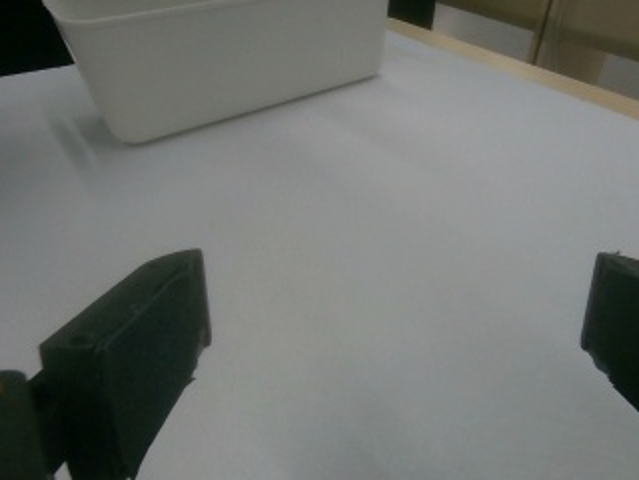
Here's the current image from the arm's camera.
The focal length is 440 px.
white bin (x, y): (232, 61)
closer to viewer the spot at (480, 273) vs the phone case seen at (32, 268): not visible
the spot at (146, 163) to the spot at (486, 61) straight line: 0.383 m
